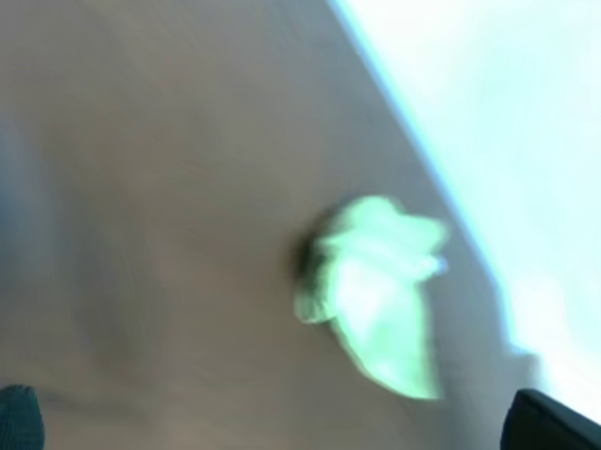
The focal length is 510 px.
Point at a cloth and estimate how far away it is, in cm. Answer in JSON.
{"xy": [376, 247], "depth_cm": 43.0}
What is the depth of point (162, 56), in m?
0.31
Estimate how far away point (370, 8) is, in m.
0.63
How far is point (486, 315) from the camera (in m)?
0.95
